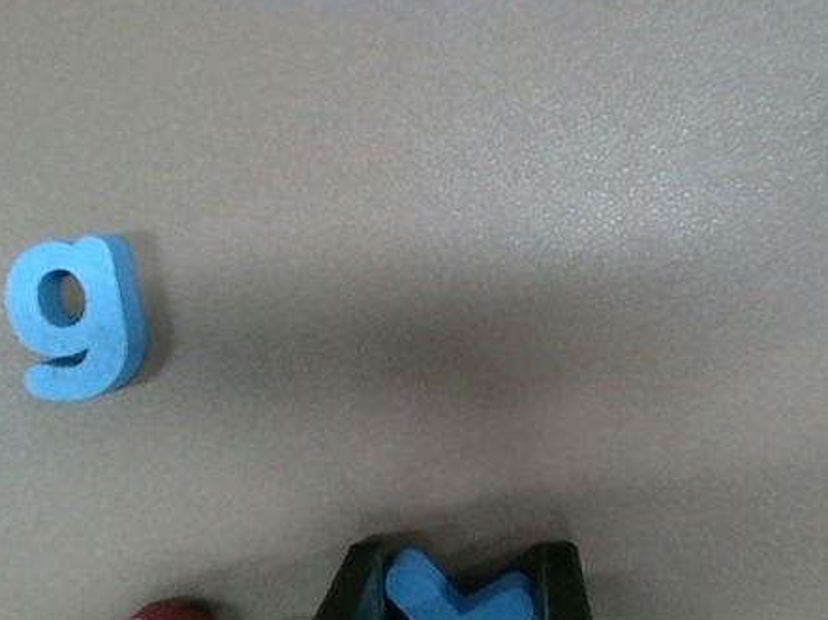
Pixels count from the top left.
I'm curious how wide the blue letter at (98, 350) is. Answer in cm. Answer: 2.5
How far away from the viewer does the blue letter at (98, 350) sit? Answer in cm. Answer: 14.6
